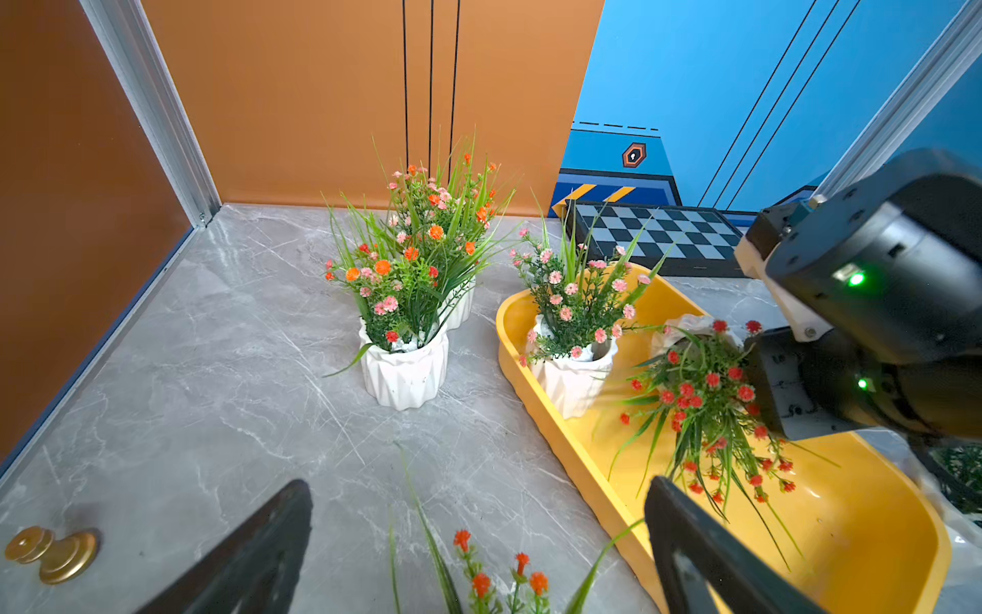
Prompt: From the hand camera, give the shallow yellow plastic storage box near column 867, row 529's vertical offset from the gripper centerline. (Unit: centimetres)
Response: Down: 21.4 centimeters

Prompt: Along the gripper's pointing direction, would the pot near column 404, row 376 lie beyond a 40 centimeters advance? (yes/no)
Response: No

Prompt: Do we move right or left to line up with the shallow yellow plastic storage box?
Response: Right

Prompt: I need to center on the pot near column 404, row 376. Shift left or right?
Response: Left

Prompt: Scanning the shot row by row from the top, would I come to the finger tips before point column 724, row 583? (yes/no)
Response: Yes

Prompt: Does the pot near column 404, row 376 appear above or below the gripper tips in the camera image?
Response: Above

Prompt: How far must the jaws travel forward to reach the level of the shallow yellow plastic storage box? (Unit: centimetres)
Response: 12.1 centimeters

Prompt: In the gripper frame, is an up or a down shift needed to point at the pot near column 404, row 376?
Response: Down

